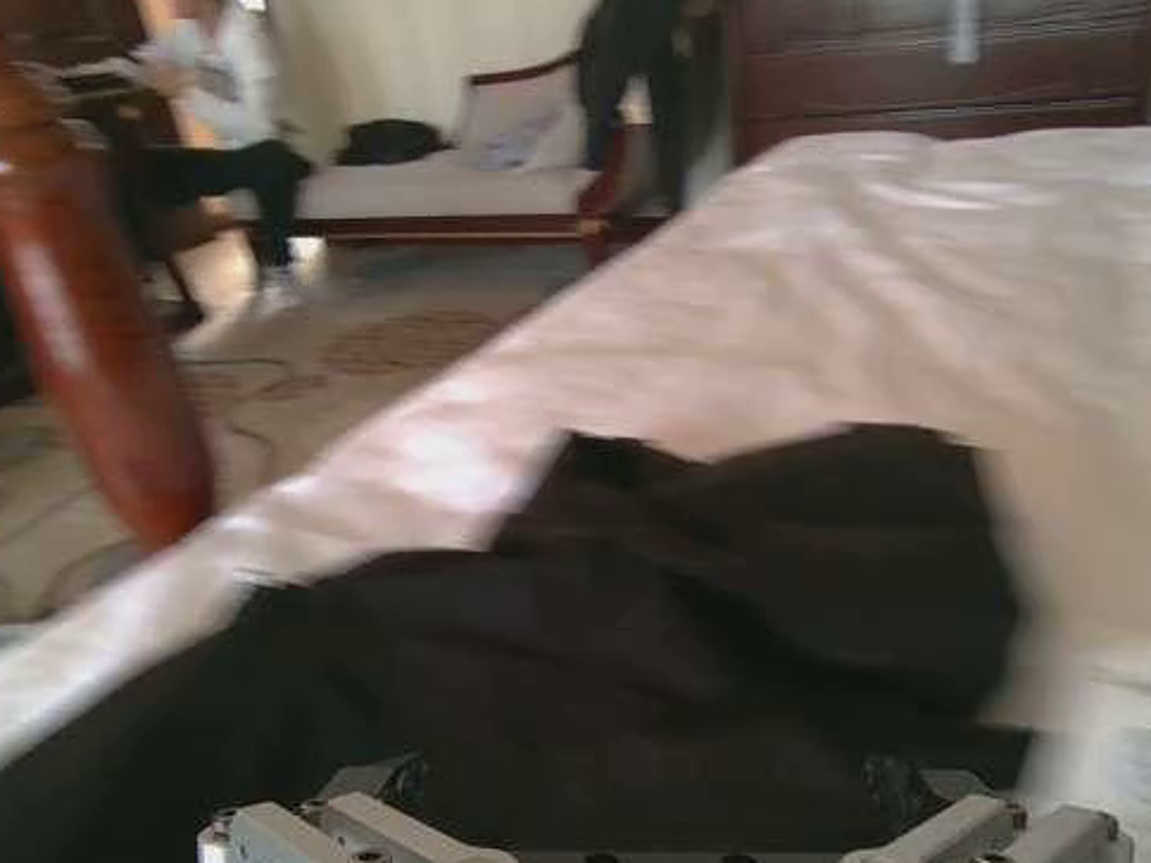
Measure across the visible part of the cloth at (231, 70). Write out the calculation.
Physical size ≈ 36.9 cm
Opposite edges: (189, 111), (267, 37)
Size in the image = √((267 - 189)² + (111 - 37)²) = 108 px
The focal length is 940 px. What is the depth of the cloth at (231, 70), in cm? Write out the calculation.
Depth = focal length · physical size / size in the image = 940 · 36.9 / 108 = 321.2 cm
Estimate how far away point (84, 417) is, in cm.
67.7
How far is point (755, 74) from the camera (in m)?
2.739
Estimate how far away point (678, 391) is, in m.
0.636
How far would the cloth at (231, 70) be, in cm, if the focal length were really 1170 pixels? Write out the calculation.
Depth = focal length · physical size / size in the image = 1170 · 36.9 / 108 = 399.8 cm
